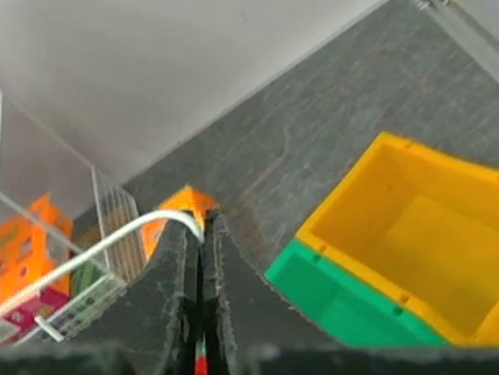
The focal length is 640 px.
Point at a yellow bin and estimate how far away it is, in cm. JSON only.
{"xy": [453, 237], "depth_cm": 53.3}
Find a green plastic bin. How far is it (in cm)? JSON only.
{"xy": [334, 287], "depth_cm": 51.1}
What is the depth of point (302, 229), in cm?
53.5
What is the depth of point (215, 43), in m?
0.843
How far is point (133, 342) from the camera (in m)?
0.080
